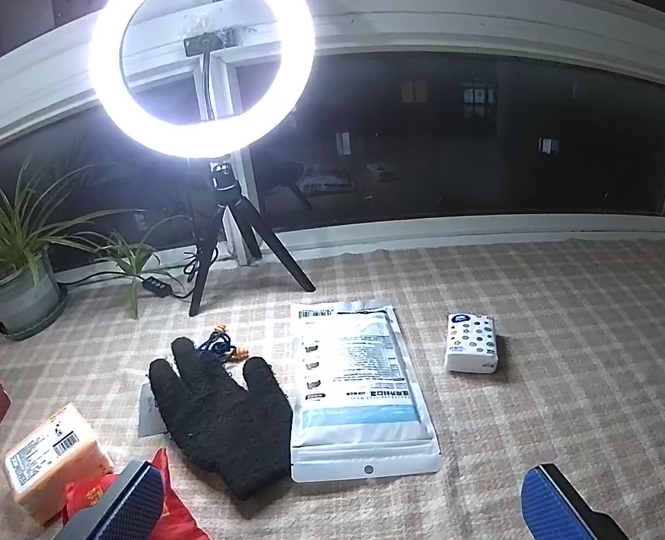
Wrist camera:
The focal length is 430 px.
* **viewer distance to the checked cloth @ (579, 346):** 436 mm
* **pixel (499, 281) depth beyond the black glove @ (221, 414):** 185 mm
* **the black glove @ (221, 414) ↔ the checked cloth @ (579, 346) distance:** 407 mm
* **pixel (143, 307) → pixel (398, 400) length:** 424 mm
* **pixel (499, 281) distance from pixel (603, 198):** 358 mm
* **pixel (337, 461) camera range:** 327 mm
